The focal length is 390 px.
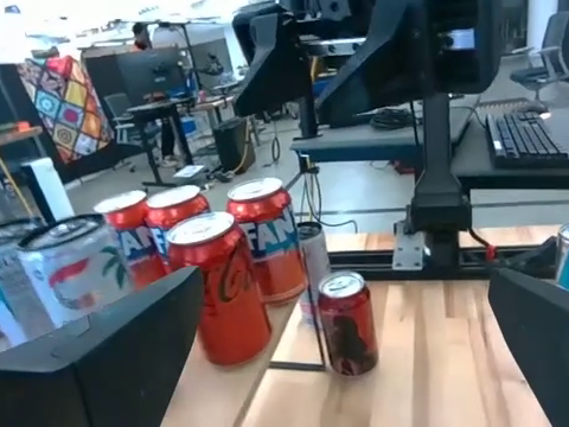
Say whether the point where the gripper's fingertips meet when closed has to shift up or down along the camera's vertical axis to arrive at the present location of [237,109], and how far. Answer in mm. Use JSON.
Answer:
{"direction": "up", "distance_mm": 83}

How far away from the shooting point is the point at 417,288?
608 mm

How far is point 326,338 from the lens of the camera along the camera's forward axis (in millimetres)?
472

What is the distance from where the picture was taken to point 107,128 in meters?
5.489

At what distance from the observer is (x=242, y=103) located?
237 millimetres

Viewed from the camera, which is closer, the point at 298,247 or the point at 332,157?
the point at 298,247

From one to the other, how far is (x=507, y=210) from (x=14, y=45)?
5.523 metres

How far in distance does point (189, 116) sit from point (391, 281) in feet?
15.521

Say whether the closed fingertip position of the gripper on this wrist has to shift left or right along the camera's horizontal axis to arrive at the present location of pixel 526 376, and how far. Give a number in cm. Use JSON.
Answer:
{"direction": "right", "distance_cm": 4.0}

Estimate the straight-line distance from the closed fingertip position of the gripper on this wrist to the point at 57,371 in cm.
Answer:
7.2

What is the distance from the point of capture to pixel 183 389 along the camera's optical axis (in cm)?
32.3

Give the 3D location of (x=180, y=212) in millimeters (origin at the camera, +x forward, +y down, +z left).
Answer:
(392, -1, 103)

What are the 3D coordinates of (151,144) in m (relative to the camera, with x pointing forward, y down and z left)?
(4.652, -0.818, 1.561)

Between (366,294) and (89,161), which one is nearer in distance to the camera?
(366,294)

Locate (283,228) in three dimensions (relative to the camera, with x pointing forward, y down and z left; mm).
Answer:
(365, 14, 0)

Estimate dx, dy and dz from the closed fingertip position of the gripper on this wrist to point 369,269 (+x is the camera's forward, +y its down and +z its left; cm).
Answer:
(55.4, 7.8, -13.1)

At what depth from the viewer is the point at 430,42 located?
0.664 ft

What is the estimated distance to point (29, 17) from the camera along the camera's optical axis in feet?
15.679

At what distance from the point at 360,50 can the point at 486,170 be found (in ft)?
2.506

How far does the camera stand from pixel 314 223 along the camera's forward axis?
555mm

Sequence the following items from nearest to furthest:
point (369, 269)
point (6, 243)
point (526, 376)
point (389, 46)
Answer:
point (526, 376) → point (389, 46) → point (6, 243) → point (369, 269)

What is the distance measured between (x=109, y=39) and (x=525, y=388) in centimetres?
583.8

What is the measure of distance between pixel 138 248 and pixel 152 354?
0.363 meters

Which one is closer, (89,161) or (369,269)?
(369,269)

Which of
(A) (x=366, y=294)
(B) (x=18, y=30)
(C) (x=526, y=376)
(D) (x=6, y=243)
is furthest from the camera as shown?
(B) (x=18, y=30)

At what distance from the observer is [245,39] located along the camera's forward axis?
0.957 ft

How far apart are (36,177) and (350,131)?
1975 millimetres
